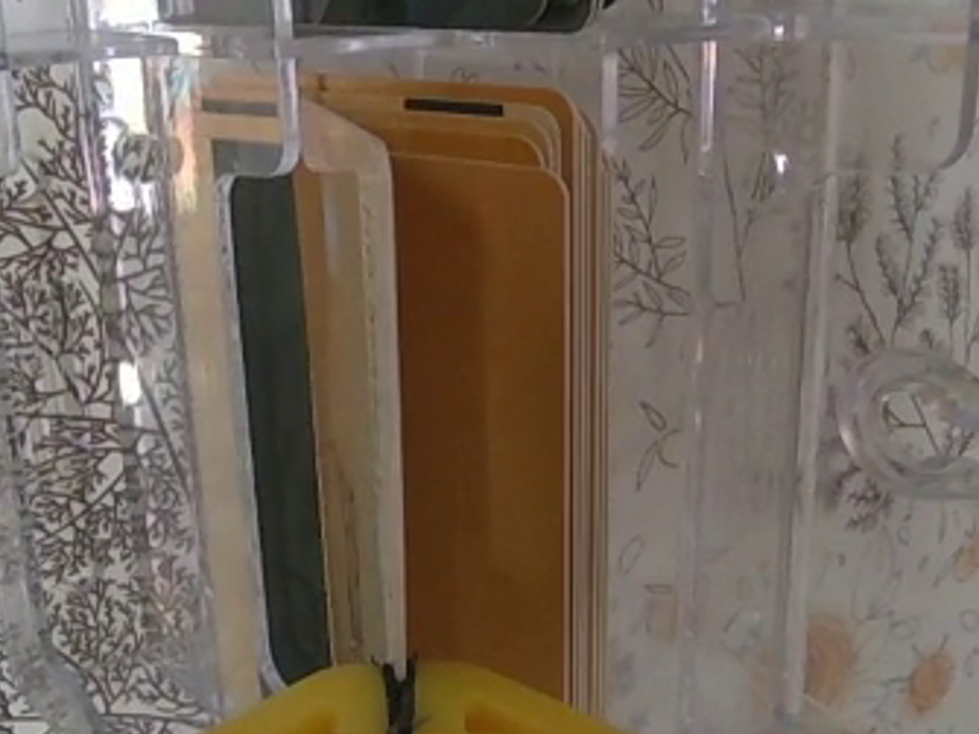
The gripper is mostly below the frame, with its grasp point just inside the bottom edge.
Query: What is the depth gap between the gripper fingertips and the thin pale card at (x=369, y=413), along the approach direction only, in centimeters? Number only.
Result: 4.1
